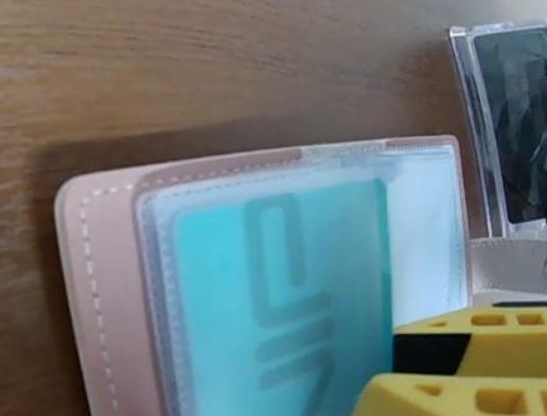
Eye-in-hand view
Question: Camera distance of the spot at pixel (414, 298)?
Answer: 5.6 inches

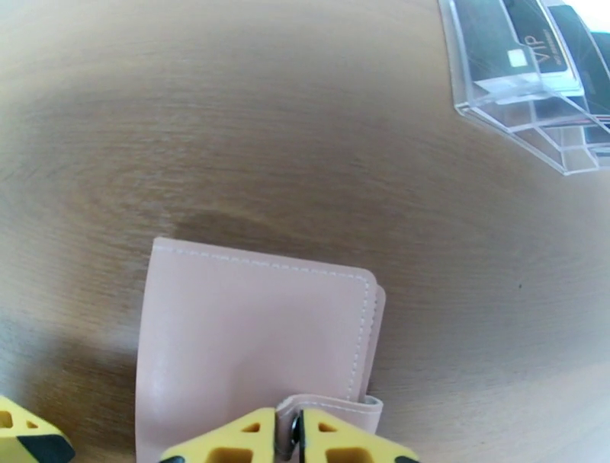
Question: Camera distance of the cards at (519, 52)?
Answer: 3.8 inches

